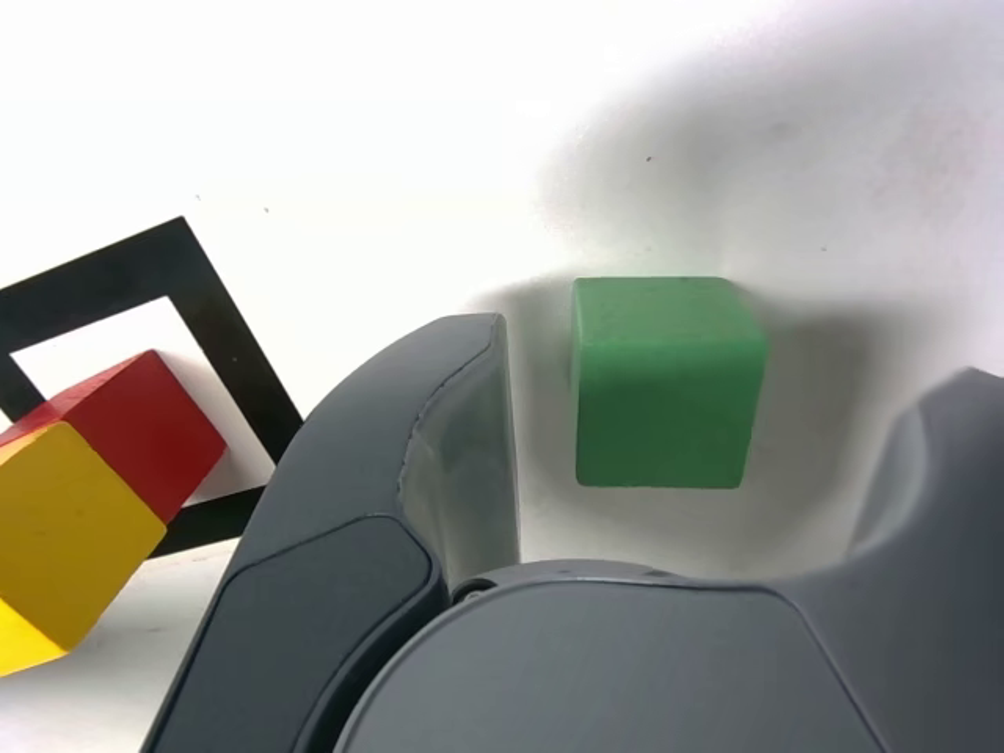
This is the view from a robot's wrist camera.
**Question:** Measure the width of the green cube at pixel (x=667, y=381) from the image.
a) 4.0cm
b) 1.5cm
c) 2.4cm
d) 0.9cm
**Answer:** a

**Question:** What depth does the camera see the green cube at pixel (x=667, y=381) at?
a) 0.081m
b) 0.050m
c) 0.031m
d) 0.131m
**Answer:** d

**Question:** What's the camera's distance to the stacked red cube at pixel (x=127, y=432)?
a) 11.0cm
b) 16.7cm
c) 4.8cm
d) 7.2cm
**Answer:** b

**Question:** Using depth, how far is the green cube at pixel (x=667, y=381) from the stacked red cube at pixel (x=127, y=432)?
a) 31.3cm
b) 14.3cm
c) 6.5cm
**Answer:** b

